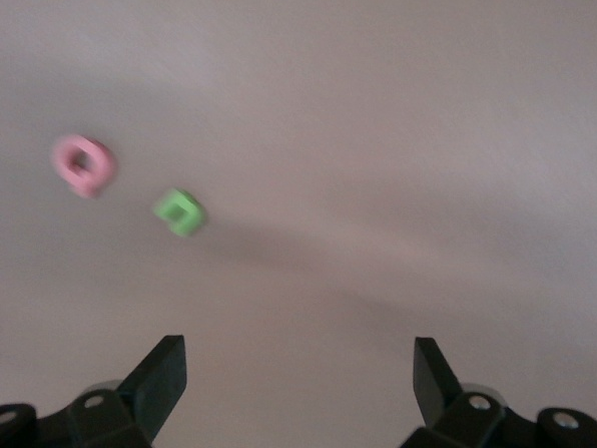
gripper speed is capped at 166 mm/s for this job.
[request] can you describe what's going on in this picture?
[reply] a pink piece with a hole in it and a green blocky piece with a square opening sit on a plain greyish-pink surface, toward the left. two black gripper fingers poke in from the bottom, and the picture is a bit blurry.
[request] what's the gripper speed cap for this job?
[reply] the gripper speed is capped at 166 mm/s.
[request] What's the approach-axis offset to the green letter at [179, 212] from the fingertips? Report lengths in m. Leave out the unit.
[reply] 0.108
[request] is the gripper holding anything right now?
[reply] no, there's nothing between the gripper's fingers.
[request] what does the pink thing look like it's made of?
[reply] it looks like plastic or foam, though the blur makes it hard to be sure.
